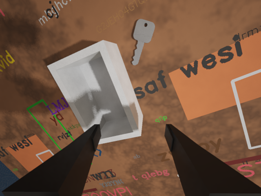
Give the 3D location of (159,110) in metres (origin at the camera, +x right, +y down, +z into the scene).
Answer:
(0.043, 0.018, 0.174)

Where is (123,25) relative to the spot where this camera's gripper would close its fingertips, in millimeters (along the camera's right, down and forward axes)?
(-11, -120, 29)

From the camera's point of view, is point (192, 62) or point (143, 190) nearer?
point (192, 62)

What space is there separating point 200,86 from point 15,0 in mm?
266

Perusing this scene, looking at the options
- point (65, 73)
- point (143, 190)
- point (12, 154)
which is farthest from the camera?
point (12, 154)

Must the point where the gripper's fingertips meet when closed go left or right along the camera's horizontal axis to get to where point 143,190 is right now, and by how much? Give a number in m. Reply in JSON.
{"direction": "right", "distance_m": 0.024}

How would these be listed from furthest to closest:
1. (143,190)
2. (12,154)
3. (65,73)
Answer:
(12,154) → (143,190) → (65,73)

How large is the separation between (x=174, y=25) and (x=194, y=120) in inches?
5.17

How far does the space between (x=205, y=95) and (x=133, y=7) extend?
0.142m

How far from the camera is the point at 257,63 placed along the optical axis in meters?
0.134

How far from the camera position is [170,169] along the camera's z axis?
212 millimetres

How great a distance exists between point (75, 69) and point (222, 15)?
0.597ft

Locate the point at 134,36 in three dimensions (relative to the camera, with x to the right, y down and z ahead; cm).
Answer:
(0.5, -7.5, 14.0)

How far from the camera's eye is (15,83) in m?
0.196

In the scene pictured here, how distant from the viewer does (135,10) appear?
134 millimetres

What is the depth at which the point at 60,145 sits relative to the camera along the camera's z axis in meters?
0.234

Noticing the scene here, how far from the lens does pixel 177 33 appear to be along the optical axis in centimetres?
13.6

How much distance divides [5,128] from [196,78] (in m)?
0.369

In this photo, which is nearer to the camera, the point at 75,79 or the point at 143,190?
the point at 75,79

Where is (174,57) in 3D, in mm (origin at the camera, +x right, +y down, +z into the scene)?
(56, -50, 145)

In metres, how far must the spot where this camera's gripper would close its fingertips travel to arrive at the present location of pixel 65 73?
0.101

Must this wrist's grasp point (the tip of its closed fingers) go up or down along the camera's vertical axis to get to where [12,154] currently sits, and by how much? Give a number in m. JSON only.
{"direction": "down", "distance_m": 0.100}

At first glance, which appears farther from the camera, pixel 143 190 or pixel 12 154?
pixel 12 154

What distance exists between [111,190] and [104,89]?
0.777ft

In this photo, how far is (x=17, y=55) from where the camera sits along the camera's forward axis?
177mm

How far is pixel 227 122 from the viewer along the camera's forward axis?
0.164 meters

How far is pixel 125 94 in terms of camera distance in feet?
0.400
